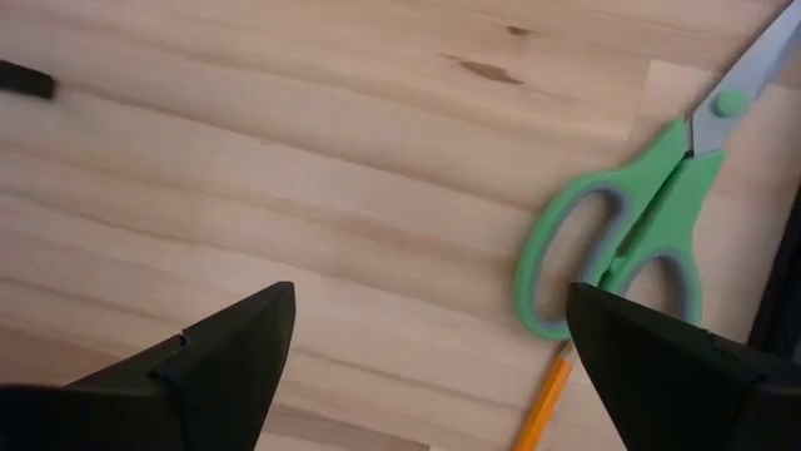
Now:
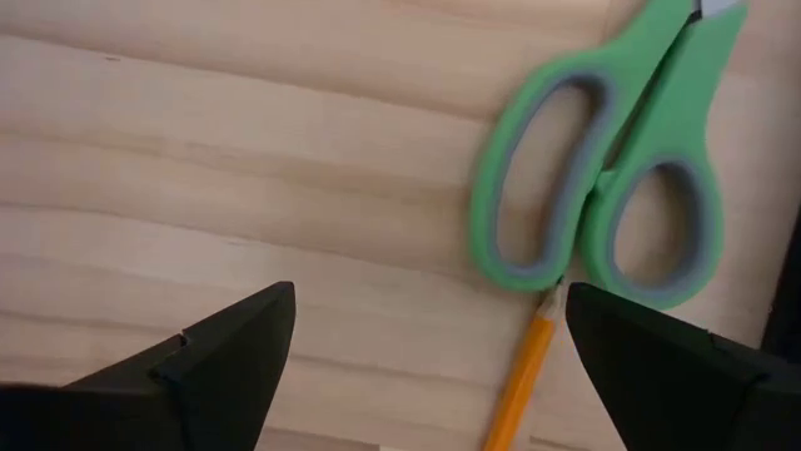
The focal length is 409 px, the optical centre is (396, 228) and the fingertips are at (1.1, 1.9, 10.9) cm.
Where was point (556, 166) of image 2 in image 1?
[582, 249]
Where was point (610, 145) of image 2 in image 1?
[622, 239]
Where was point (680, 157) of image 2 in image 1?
[673, 252]
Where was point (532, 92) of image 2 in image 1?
[569, 197]
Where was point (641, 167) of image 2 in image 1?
[644, 256]
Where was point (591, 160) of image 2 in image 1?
[608, 249]
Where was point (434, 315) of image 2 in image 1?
[479, 349]
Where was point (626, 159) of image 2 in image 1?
[633, 250]
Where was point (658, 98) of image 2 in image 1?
[659, 210]
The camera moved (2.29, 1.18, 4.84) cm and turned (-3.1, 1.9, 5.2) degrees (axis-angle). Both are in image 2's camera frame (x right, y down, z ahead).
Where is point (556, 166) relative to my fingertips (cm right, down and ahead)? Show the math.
Match in image 1: (582, 249)
Lens distortion: small
Without the rotation = (582, 249) rotated by (3.1, -1.9, -5.2) degrees = (566, 211)
Parallax in y = 211 - 166 = 45 px
Pixels from centre = 211 - 228 = -17 px
Depth = (focal length × move down - pixels from centre × move ahead) / parallax = (409 × 1.18 - (-17) × 4.84) / 45 = (482.62 - (-82.28)) / 45 = 564.9 / 45 = 12.6 cm
Right of the camera = (x - centre x) × depth / focal length = (556 - 396) × 12.6 / 409 = 4.9 cm
Down from the camera = (y - centre y) × depth / focal length = (166 - 228) × 12.6 / 409 = -1.9 cm
From the fingertips = (right, down, depth) - fingertips = (4.9, -1.9, 12.6) - (1.1, 1.9, 10.9) = (3.8, -3.8, 1.7) cm
Is that point where the fingertips would close? no
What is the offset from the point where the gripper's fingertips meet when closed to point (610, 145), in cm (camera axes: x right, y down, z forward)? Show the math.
Match in image 1: (622, 239)
Lens distortion: small
Without the rotation = (622, 239) rotated by (3.1, -1.9, -5.2) degrees = (604, 197)
Parallax in y = 197 - 145 = 52 px
Pixels from centre = 197 - 228 = -31 px
Depth = (focal length × move down - pixels from centre × move ahead) / parallax = (409 × 1.18 - (-31) × 4.84) / 52 = (482.62 - (-150.04)) / 52 = 632.66 / 52 = 12.2 cm
Right of the camera = (x - centre x) × depth / focal length = (610 - 396) × 12.2 / 409 = 6.4 cm
Down from the camera = (y - centre y) × depth / focal length = (145 - 228) × 12.2 / 409 = -2.5 cm
From the fingertips = (right, down, depth) - fingertips = (6.4, -2.5, 12.2) - (1.1, 1.9, 10.9) = (5.3, -4.4, 1.3) cm
Is that point where the fingertips would close? no
